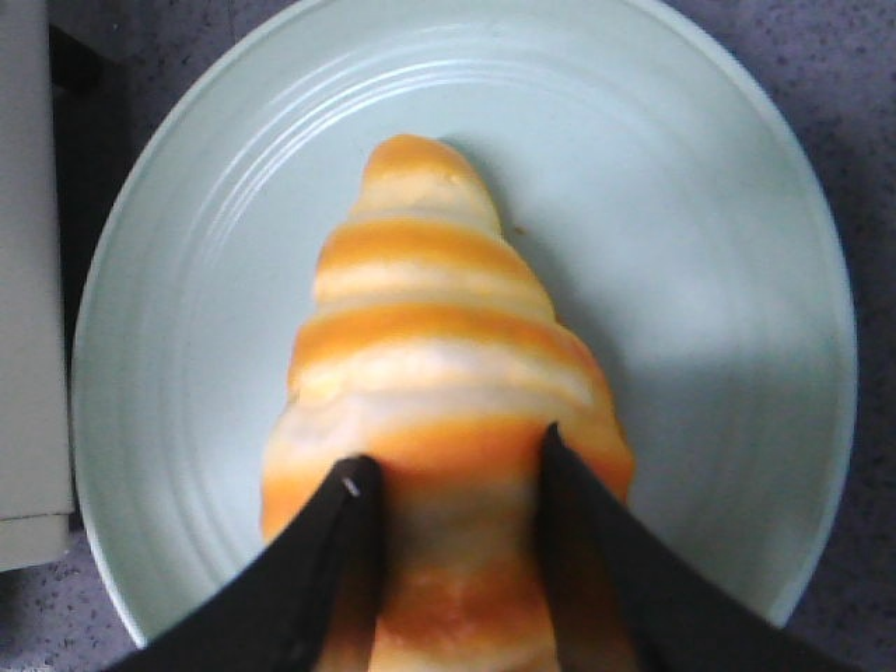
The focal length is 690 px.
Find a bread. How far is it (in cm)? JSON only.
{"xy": [437, 364], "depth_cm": 11.6}
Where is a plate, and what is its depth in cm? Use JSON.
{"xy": [658, 192], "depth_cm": 16.5}
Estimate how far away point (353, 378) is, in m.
0.119
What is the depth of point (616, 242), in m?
0.170
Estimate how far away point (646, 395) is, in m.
0.161
